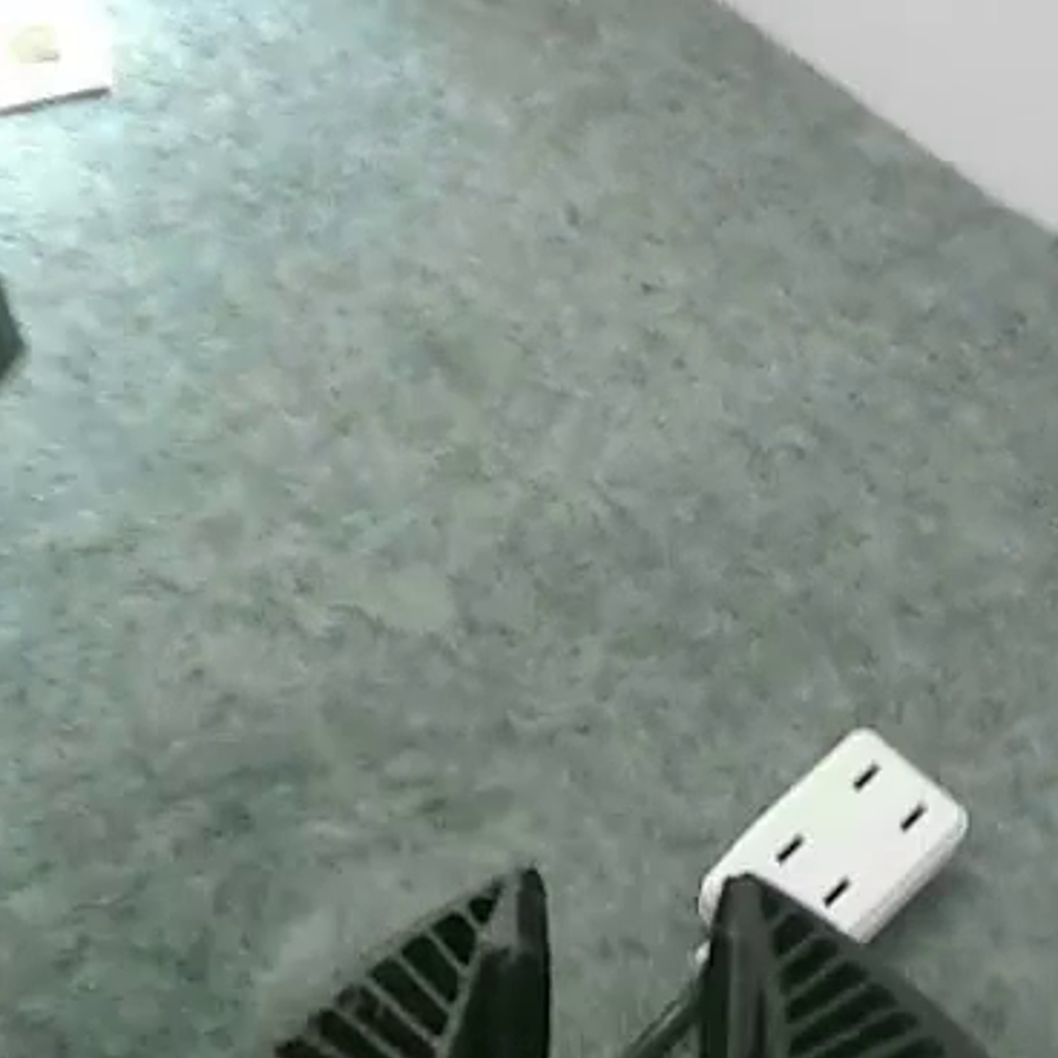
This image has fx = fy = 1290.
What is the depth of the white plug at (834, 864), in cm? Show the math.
Actual size ≈ 3.1 cm
Endpoints: (774, 804), (887, 918)
Size in pixels = √((887 - 774)² + (918 - 804)²) = 161 px
Distance from the camera = focal length × actual size / size in pixels = 1290 × 3.1 / 161 = 24.8 cm
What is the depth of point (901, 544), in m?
0.331
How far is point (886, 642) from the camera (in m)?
0.313
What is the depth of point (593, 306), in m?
0.363
